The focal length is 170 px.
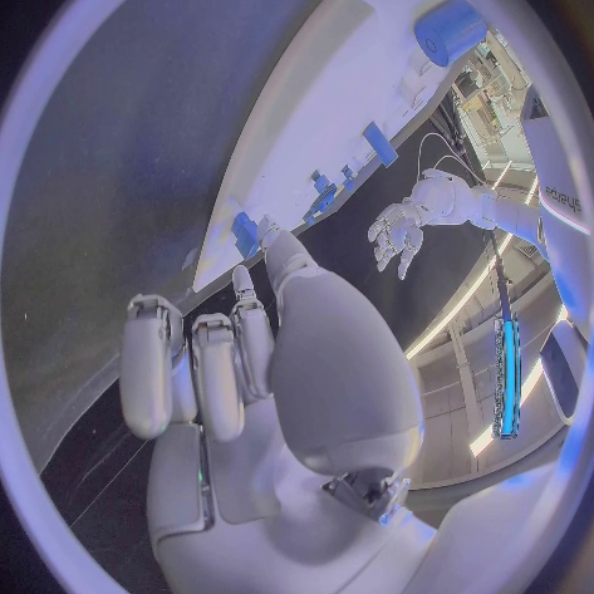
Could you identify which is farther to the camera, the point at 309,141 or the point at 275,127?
the point at 309,141

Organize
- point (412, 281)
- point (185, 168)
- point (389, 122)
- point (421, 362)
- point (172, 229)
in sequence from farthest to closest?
1. point (421, 362)
2. point (412, 281)
3. point (389, 122)
4. point (172, 229)
5. point (185, 168)

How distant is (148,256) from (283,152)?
0.092 m

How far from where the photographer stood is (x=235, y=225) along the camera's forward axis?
0.124 metres

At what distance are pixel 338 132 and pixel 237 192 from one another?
0.263 ft

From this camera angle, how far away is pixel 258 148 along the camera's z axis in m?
0.071

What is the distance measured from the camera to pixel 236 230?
0.408 feet

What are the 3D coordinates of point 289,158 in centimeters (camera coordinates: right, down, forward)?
(-0.4, -6.5, 8.7)

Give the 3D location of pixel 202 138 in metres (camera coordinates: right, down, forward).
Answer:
(-0.040, -0.055, 0.054)

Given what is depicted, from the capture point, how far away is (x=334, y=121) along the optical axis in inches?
3.22

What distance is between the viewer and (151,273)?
0.290ft

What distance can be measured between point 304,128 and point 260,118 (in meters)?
0.024

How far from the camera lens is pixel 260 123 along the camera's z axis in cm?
6.3

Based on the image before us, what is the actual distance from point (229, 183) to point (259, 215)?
0.202 ft

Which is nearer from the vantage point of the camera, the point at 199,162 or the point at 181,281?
the point at 199,162

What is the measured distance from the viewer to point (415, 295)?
105.4 centimetres

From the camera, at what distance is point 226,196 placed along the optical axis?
0.092 metres

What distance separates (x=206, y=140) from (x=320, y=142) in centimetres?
7.4

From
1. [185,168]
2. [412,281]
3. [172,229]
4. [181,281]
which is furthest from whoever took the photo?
[412,281]

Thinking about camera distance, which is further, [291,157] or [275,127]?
[291,157]

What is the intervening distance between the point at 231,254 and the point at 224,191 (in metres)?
0.090

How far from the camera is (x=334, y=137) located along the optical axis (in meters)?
0.101

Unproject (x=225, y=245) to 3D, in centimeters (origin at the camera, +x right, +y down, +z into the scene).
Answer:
(-6.6, -3.8, 14.6)
